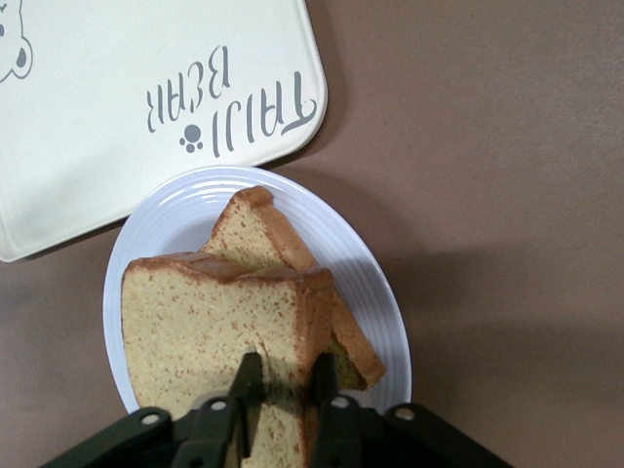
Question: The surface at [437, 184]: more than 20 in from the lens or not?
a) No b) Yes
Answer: a

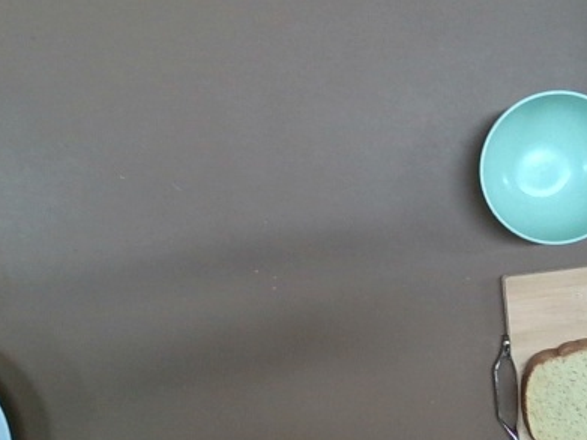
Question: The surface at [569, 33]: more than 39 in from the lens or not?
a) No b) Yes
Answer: a

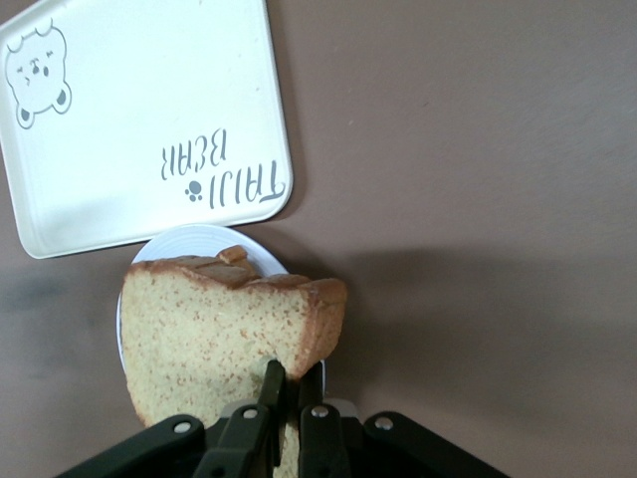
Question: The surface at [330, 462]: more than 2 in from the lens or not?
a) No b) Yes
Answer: b

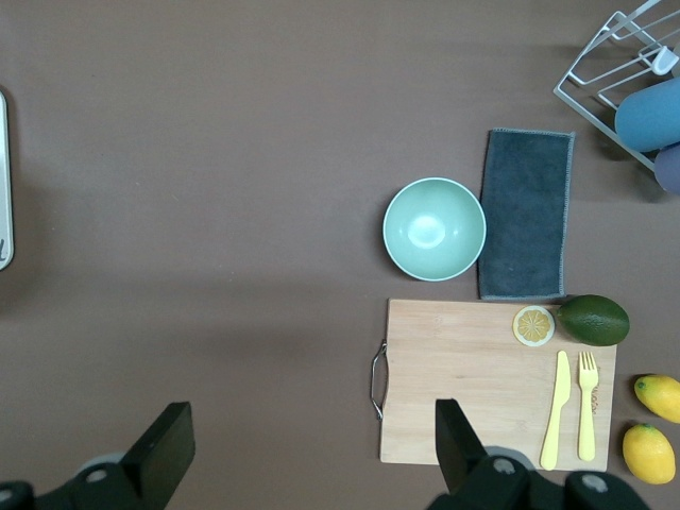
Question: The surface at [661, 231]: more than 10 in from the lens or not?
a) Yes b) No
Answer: a

